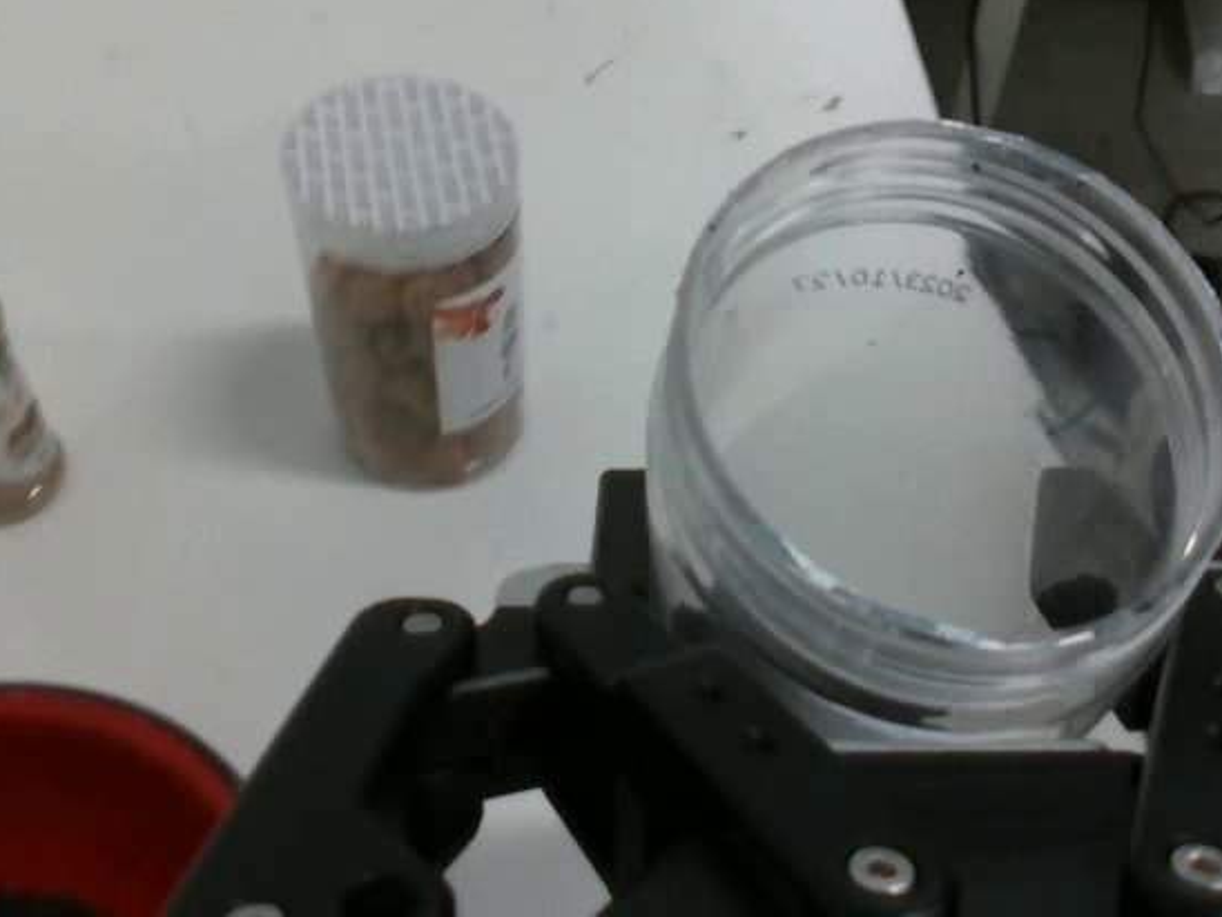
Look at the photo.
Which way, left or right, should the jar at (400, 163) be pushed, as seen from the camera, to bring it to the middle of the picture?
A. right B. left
A.

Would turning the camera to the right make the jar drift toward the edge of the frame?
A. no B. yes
B.

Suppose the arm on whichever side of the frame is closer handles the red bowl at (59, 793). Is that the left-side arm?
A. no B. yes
B.

